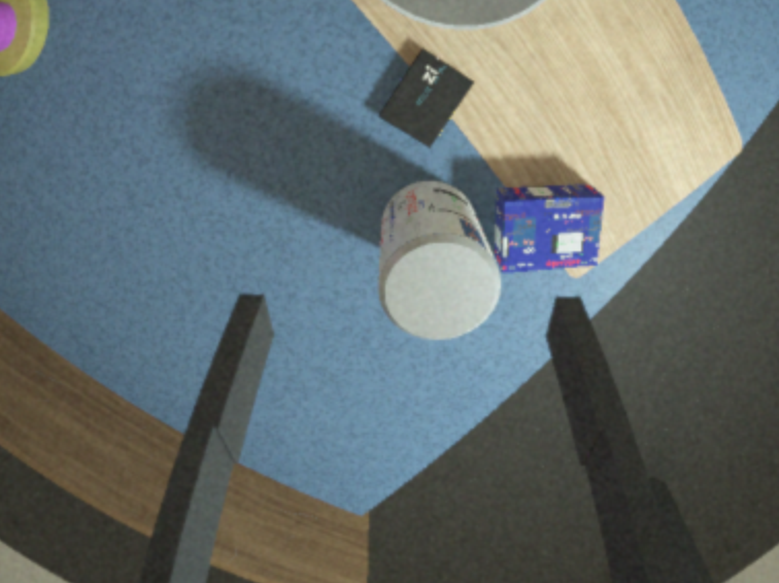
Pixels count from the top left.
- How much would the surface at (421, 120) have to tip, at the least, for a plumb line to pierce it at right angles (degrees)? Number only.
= 0
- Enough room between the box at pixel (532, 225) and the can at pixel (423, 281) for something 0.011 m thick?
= Yes
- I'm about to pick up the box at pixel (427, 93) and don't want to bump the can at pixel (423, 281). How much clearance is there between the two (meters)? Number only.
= 0.026
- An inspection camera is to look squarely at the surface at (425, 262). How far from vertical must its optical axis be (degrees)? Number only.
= 0
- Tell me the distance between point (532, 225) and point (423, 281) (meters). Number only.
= 0.117
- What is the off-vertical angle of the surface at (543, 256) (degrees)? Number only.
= 90
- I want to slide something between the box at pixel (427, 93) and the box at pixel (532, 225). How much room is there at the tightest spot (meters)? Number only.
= 0.062
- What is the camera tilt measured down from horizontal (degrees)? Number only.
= 60
